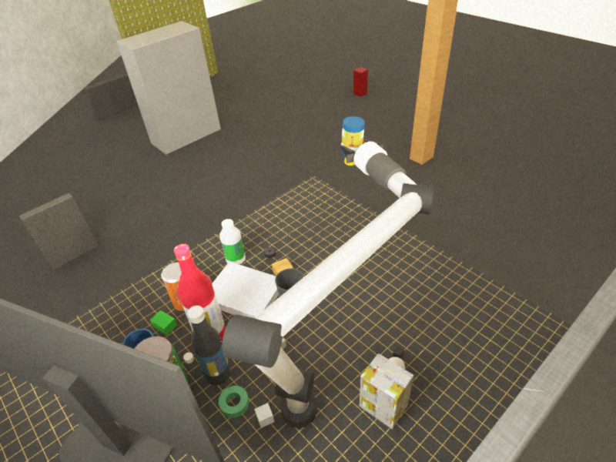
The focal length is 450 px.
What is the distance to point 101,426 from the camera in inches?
31.85

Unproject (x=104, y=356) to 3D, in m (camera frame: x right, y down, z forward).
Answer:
(-0.281, 0.173, 0.617)

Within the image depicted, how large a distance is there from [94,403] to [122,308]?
0.435 m

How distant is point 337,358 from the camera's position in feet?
3.414

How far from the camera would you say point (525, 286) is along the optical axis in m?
2.105

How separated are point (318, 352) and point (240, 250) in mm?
374

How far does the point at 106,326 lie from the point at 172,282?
0.758ft

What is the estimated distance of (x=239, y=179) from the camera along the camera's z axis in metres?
2.868

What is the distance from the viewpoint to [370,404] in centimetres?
91.3

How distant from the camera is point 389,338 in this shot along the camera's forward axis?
1073 mm

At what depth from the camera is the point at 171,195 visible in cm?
278.7

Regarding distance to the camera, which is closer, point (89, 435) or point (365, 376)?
point (365, 376)

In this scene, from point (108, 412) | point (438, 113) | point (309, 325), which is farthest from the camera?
point (438, 113)

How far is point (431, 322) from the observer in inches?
43.30

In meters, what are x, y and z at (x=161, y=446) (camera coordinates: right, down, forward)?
(-0.297, 0.437, 0.904)

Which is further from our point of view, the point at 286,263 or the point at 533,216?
the point at 533,216

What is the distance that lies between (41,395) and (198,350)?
1.349ft
